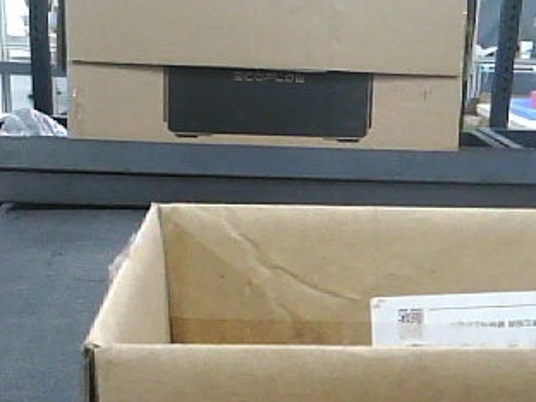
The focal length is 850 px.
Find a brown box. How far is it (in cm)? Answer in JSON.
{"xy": [279, 30], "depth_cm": 102.0}
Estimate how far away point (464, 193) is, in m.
1.032
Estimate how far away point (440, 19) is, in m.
1.035
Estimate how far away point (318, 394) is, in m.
0.215
